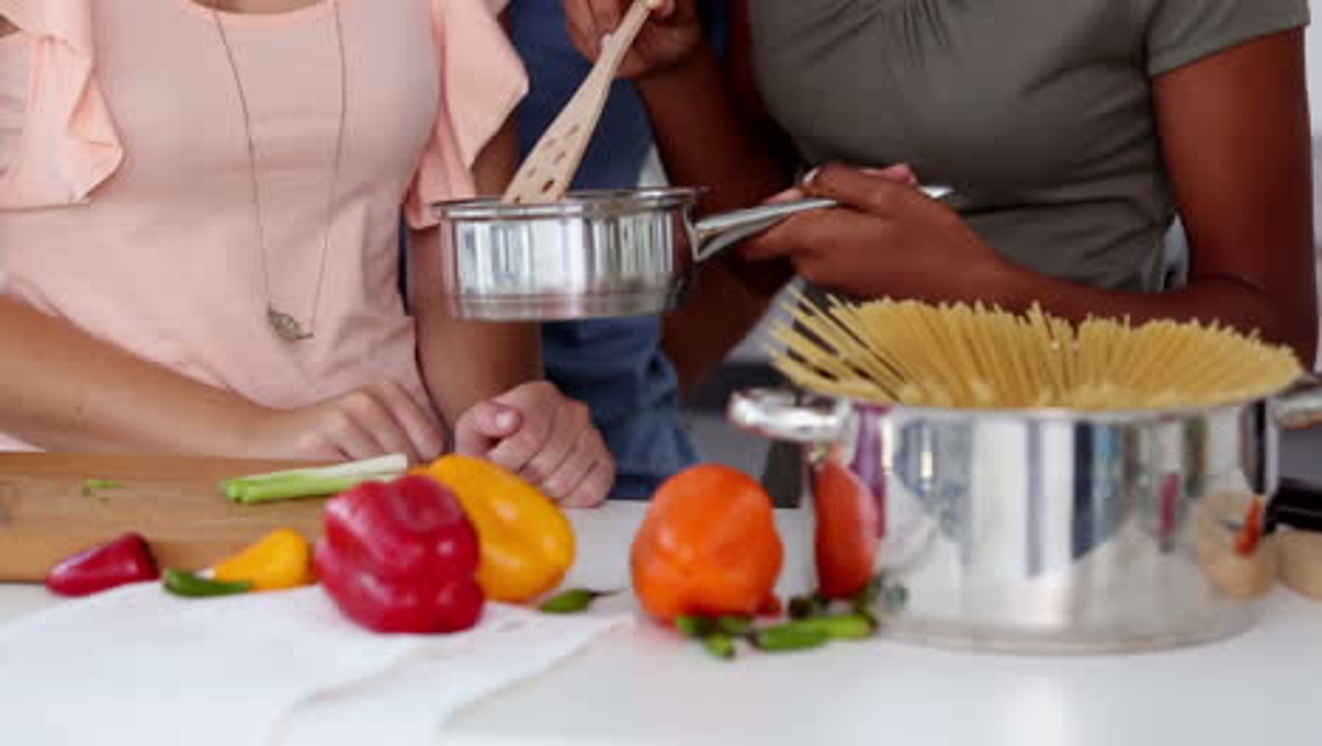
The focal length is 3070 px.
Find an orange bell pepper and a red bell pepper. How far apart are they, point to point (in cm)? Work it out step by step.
Orange bell pepper: at (707, 546), depth ≈ 156.3 cm
Red bell pepper: at (402, 558), depth ≈ 154.2 cm
Difference in the image plane ≈ 15.4 cm
Depth difference = 156.3 - 154.2 = 2.1 cm
Straight-line distance = √(difference in the image plane² + depth difference²) = √(15.4² + 2.1²) = 15.5 cm
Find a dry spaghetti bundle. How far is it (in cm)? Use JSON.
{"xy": [1021, 360], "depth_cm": 162.8}
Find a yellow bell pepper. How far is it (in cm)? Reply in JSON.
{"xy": [509, 527], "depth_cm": 163.1}
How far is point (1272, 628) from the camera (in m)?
1.609
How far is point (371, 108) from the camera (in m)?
2.205
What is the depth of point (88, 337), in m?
2.151
